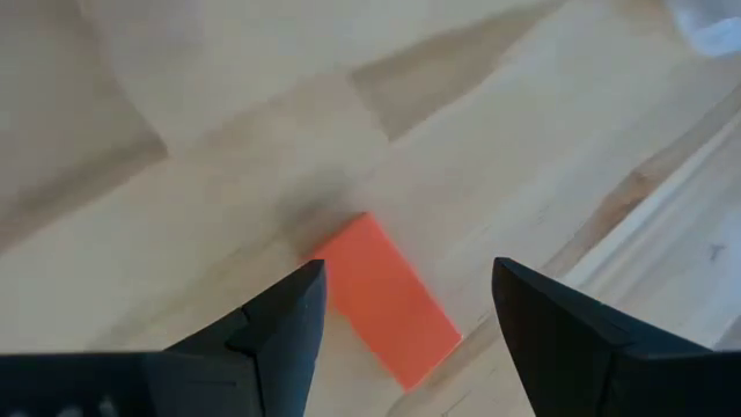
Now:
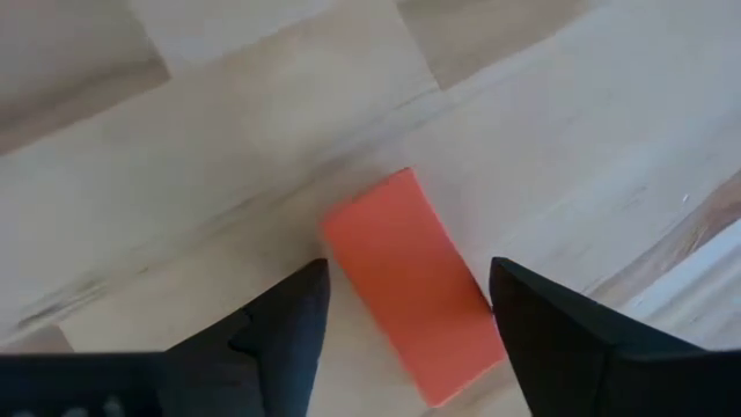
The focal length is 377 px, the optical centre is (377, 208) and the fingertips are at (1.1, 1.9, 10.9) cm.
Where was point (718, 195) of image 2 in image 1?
[609, 200]
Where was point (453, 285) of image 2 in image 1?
[414, 298]
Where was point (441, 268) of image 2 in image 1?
[403, 286]
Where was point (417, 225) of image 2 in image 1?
[379, 257]
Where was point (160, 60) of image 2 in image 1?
[159, 140]
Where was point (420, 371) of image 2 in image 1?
[395, 364]
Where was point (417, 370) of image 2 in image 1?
[392, 364]
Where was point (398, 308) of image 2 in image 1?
[374, 321]
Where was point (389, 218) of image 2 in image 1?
[357, 254]
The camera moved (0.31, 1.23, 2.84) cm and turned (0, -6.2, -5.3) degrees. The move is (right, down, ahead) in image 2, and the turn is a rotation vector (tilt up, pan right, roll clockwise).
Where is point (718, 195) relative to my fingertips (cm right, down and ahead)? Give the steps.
In image 1: (609, 200)
Lens distortion: small
Corrected for the turn = (609, 200) rotated by (0, 6.2, 5.3) degrees = (669, 224)
Parallax in x = 669 − 718 = -49 px
Pixels from centre = 669 − 377 = 292 px
Depth = (focal length × move right − pixels from centre × move ahead) ÷ parallax = (377 × 0.31 − 292 × 2.84) ÷ (-49) = (116.87 − 829.28) ÷ (-49) = -712.41 ÷ (-49) = 14.5 cm
Right of the camera ≈ 13.3 cm
Down from the camera ≈ -0.5 cm
Offset = (right, down, depth) − fingertips = (13.3, -0.5, 14.5) − (1.1, 1.9, 10.9) = (12.2, -2.4, 3.6) cm
Between the fingers? no
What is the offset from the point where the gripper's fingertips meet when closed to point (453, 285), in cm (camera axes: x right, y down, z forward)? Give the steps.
In image 1: (414, 298)
Lens distortion: small
Corrected for the turn = (414, 298) rotated by (0, 6.2, 5.3) degrees = (447, 304)
Parallax in y = 304 − 285 = 19 px
Pixels from centre = 304 − 208 = 96 px
Depth = (focal length × move down − pixels from centre × move ahead) ÷ parallax = (377 × 1.23 − 96 × 2.84) ÷ 19 = (463.71 − 272.64) ÷ 19 = 191.07 ÷ 19 = 10.1 cm
Right of the camera = (x − centre x) × depth ÷ focal length = (453 − 377) × 10.1 ÷ 377 = 2.0 cm
Down from the camera = (y − centre y) × depth ÷ focal length = (285 − 208) × 10.1 ÷ 377 = 2.1 cm
Offset = (right, down, depth) − fingertips = (2.0, 2.1, 10.1) − (1.1, 1.9, 10.9) = (0.9, 0.2, -0.8) cm
Between the fingers? yes
